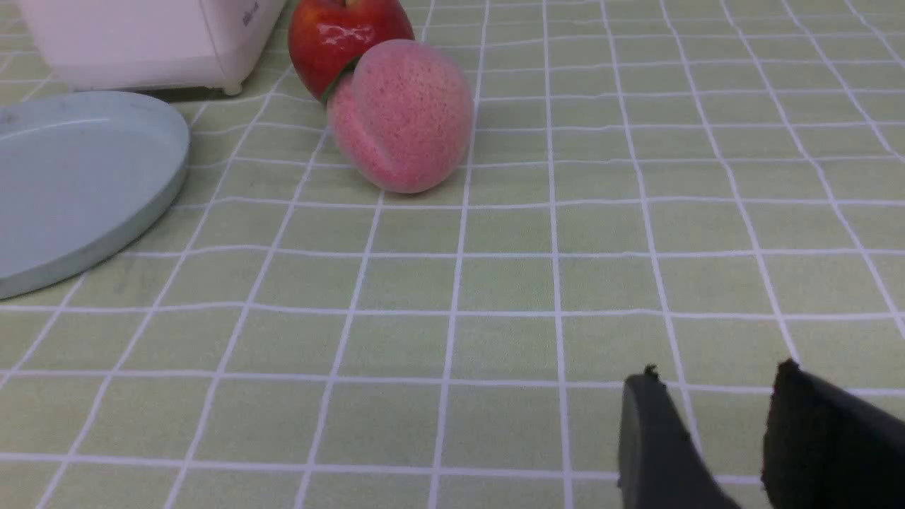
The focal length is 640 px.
Query: Find the true width of the fuzzy pink peach.
A: 7 cm B: 11 cm
Result: A
Query: Quick one: depth of the fuzzy pink peach?
A: 15 cm B: 32 cm C: 7 cm D: 3 cm
Result: B
Query: Estimate how far from the lens the shiny red apple is.
A: 39 cm B: 134 cm C: 248 cm D: 72 cm
Result: A
